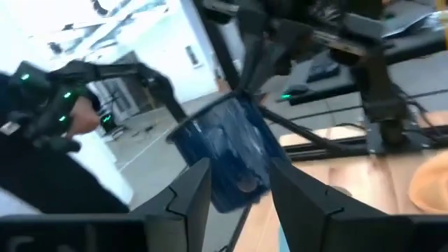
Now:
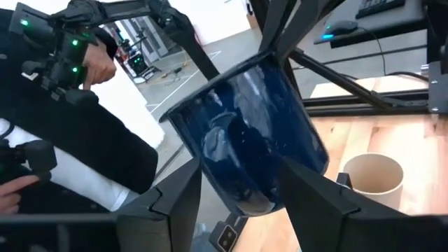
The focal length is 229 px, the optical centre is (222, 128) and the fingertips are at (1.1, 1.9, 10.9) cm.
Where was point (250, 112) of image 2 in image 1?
[233, 135]
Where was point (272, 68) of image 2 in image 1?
[246, 102]
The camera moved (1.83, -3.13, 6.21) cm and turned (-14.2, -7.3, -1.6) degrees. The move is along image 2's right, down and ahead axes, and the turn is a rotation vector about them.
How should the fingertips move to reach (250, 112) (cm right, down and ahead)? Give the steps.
Same point in image 1: (233, 135)
Lens distortion: small
Without the rotation = (233, 135) rotated by (14.2, 7.3, 1.6) degrees = (264, 78)
Shift in y = 78 - 112 = -34 px
Pixels from centre = 78 - 128 = -50 px
Depth = (focal length * move down - pixels from centre * move ahead) / shift = (229 * (-3.13) - (-50) * 6.21) / (-34) = (-716.77 - (-310.5)) / (-34) = -406.27 / (-34) = 11.9 cm
Right of the camera = (x - centre x) * depth / focal length = (250 - 222) * 11.9 / 229 = 1.5 cm
Down from the camera = (y - centre y) * depth / focal length = (112 - 128) * 11.9 / 229 = -0.8 cm
Offset = (right, down, depth) - fingertips = (1.5, -0.8, 11.9) - (1.1, 1.9, 10.9) = (0.4, -2.7, 1.0) cm
Between the fingers? no
